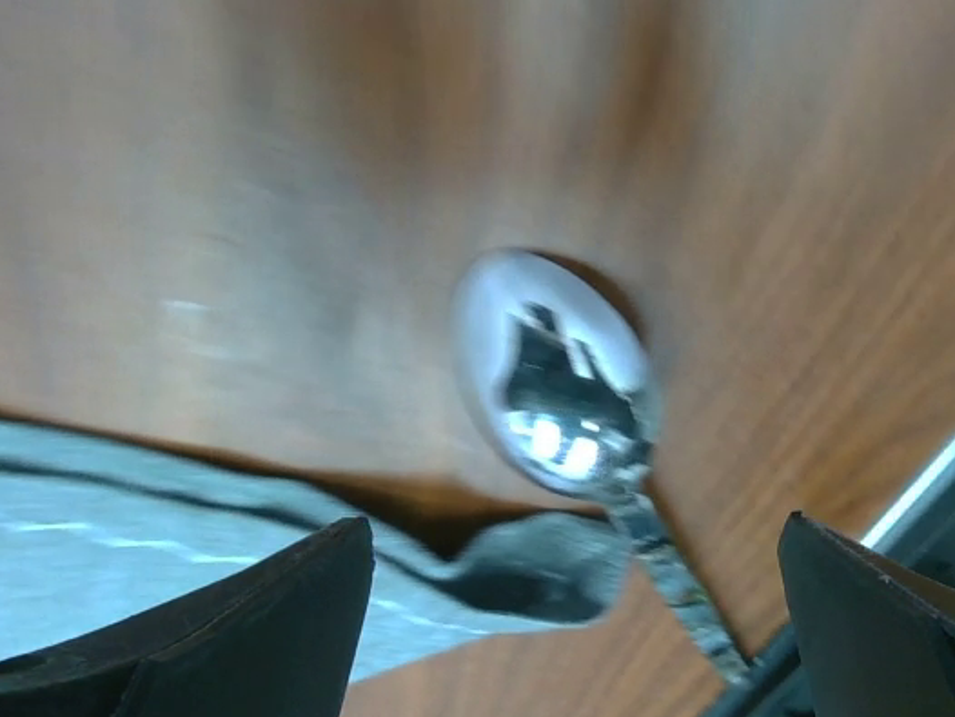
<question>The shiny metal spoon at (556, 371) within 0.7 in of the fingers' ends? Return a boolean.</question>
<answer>false</answer>
